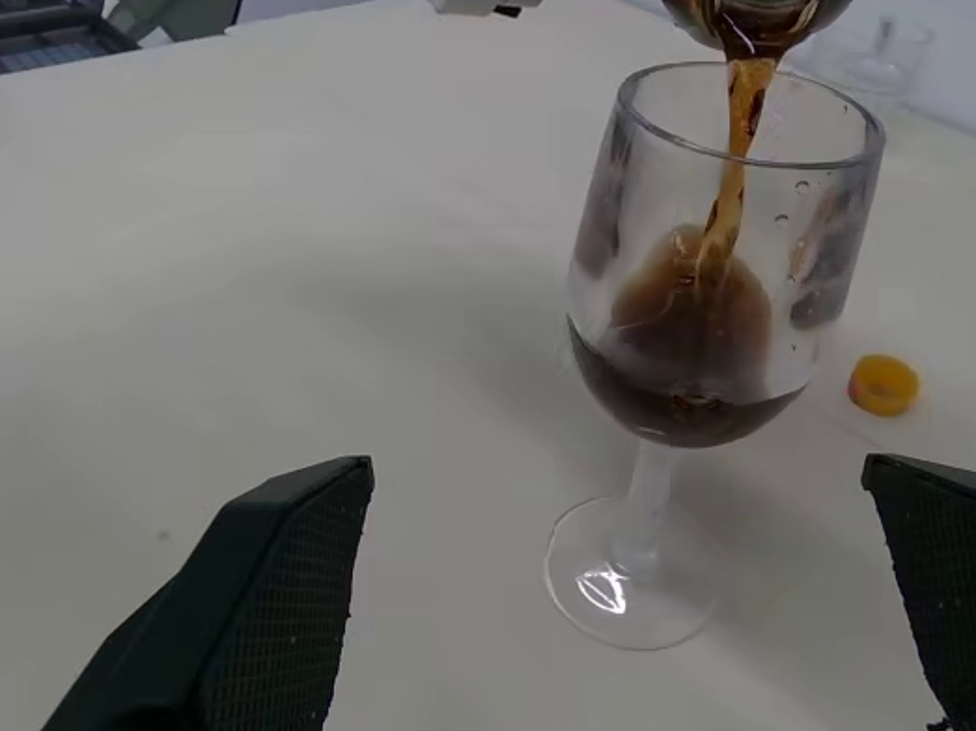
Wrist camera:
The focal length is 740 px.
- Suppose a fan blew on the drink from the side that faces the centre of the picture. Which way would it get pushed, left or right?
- right
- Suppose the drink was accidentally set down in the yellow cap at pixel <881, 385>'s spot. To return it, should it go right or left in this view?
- left
